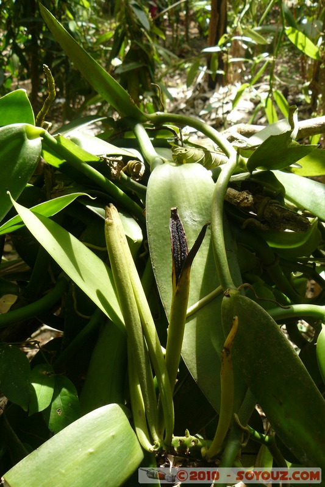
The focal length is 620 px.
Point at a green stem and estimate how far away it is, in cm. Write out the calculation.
Position in the image: (219, 224)
Endpoints: (223, 288), (232, 153)
Size in the image = sqrt((232 - 223)^2 + (288 - 153)^2) = 135 px
Actual size: about 9.7 cm
Depth = focal length * actual size / size in the image = 620 * 9.7 / 135 = 44.5 cm
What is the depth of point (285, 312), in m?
0.45
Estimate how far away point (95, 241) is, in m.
0.51
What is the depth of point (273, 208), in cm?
50.0
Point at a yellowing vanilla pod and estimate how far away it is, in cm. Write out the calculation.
Position in the image: (225, 392)
Endpoints: (214, 456), (234, 316)
Size in the image = sqrt((234 - 214)^2 + (456 - 316)^2) = 141 px
Actual size: about 8.9 cm
Depth = focal length * actual size / size in the image = 620 * 8.9 / 141 = 39.1 cm
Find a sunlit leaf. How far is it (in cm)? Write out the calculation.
Position in the image: (75, 261)
Endpoints: (13, 201), (123, 328)
Size in the image = sqrt((123 - 13)^2 + (328 - 201)^2) = 168 px
Actual size: about 11.7 cm
Depth = focal length * actual size / size in the image = 620 * 11.7 / 168 = 43.2 cm
